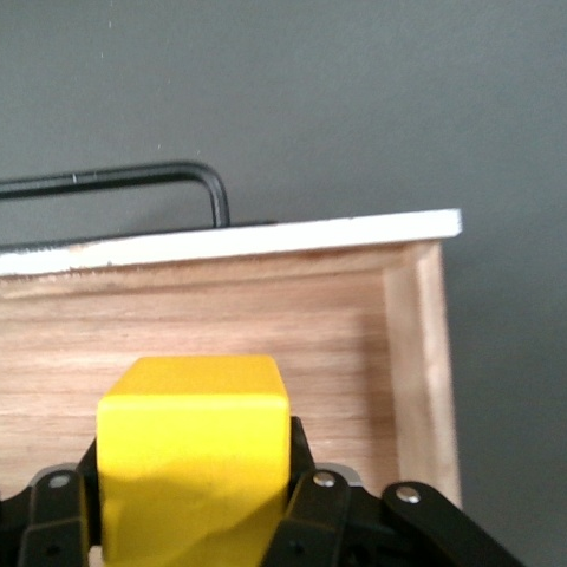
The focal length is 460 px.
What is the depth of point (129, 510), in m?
0.113
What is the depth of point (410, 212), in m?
0.336
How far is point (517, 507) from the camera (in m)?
0.345
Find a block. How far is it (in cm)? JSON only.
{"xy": [193, 428], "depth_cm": 11.1}
